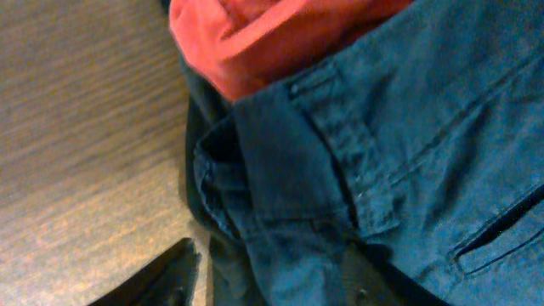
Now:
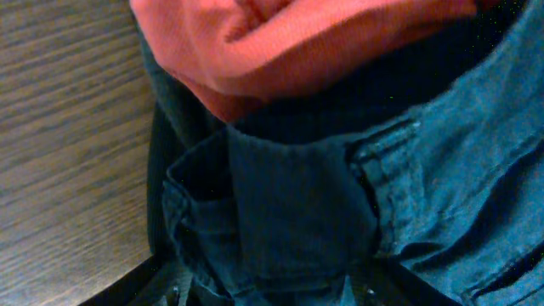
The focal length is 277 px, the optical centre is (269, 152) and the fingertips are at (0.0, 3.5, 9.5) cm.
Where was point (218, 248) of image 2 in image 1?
[234, 200]
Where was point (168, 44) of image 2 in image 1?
[193, 49]
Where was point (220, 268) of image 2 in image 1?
[236, 217]
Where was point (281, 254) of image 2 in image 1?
[276, 195]
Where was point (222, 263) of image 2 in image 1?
[237, 212]
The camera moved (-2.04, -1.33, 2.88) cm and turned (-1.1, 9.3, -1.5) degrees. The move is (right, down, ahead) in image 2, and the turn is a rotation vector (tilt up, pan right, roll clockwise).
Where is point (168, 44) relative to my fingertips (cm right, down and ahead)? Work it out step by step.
Match in image 1: (193, 49)
Lens distortion: small
With the camera's turn undone = (193, 49) rotated by (1.1, -9.3, 1.5) degrees = (144, 34)
Parallax in x = 144 - 168 = -24 px
Pixels from centre = 144 - 269 = -125 px
Depth = (focal length · move right - pixels from centre · move ahead) / parallax = (277 · (-2.04) - (-125) · 2.88) / (-24) = (-565.08 - (-360)) / (-24) = -205.08 / (-24) = 8.5 cm
Right of the camera = (x - centre x) · depth / focal length = (168 - 269) · 8.5 / 277 = -3.1 cm
Down from the camera = (y - centre y) · depth / focal length = (44 - 152) · 8.5 / 277 = -3.3 cm
Offset = (right, down, depth) - fingertips = (-3.1, -3.3, 8.5) - (0.0, 3.5, 9.5) = (-3.1, -6.8, -1.0) cm
Would the fingertips close on that exact spot? no
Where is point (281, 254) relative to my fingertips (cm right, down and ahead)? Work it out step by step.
Match in image 1: (276, 195)
Lens distortion: small
With the camera's turn undone = (276, 195) rotated by (1.1, -9.3, 1.5) degrees = (230, 190)
Parallax in y = 190 - 254 = -64 px
Pixels from centre = 190 - 152 = 38 px
Depth = (focal length · move down - pixels from centre · move ahead) / parallax = (277 · (-1.33) - 38 · 2.88) / (-64) = (-368.41 - 109.44) / (-64) = -477.85 / (-64) = 7.5 cm
Right of the camera = (x - centre x) · depth / focal length = (281 - 269) · 7.5 / 277 = 0.3 cm
Down from the camera = (y - centre y) · depth / focal length = (254 - 152) · 7.5 / 277 = 2.8 cm
Offset = (right, down, depth) - fingertips = (0.3, 2.8, 7.5) - (0.0, 3.5, 9.5) = (0.3, -0.7, -2.0) cm
Would the fingertips close on that exact spot? maybe
